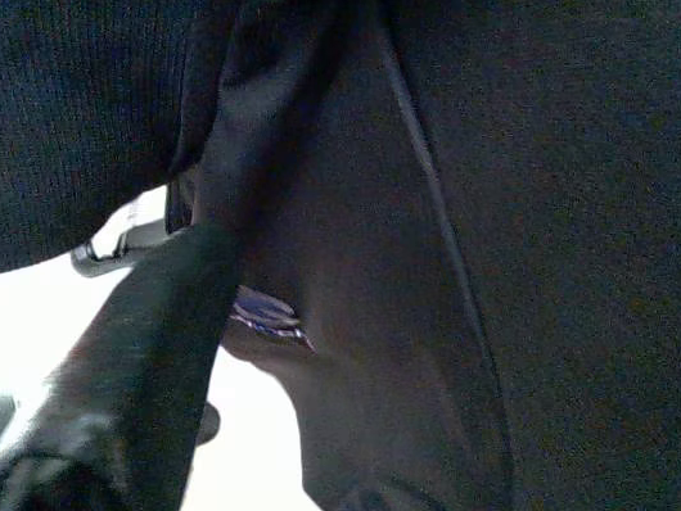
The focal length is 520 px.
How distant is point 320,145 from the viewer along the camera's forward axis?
0.11 m

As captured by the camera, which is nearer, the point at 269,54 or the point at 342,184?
the point at 269,54

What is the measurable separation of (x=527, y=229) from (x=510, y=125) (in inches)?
0.71

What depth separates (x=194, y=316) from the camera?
7.3cm

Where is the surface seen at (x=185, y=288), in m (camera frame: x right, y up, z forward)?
(-0.023, -0.005, 0.076)

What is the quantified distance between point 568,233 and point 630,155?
15 mm

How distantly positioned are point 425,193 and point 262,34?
4.1 centimetres

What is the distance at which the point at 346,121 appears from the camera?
3.91 inches

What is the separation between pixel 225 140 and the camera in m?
0.10

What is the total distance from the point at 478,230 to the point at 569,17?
0.04m

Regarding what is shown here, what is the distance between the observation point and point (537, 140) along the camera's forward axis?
3.22 inches

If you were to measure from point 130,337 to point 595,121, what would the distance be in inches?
2.76

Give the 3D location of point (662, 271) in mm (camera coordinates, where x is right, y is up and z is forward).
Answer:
(47, -2, 78)

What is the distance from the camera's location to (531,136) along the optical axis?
0.08 metres

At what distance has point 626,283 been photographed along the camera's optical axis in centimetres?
8.2

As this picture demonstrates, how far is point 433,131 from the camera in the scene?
3.62 inches

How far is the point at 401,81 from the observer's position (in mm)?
89

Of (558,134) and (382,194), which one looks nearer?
(558,134)

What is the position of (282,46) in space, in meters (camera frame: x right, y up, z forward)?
(-0.010, 0.036, 0.087)

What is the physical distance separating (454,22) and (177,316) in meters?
0.06
